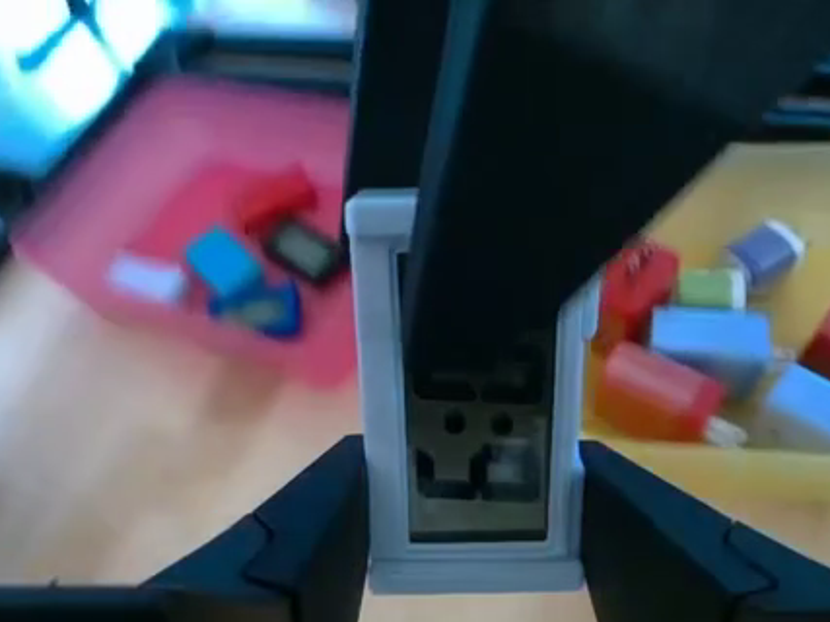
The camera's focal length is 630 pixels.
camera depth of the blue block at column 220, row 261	17.6 inches
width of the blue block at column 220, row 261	1.4 inches
